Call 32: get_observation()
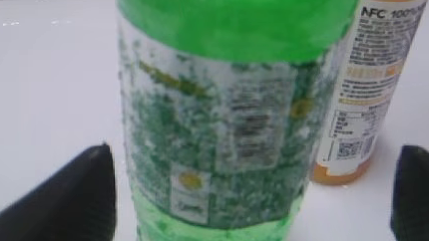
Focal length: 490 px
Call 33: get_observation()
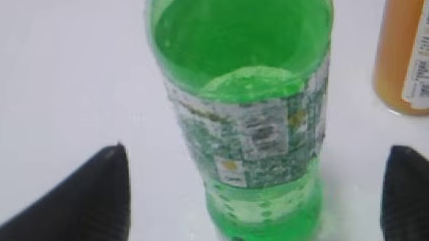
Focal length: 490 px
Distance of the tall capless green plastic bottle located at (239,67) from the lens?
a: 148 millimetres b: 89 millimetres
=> a
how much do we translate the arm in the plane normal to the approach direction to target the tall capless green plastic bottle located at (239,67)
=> Left: 4 millimetres; up: 16 millimetres
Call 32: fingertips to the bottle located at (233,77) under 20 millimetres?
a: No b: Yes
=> a
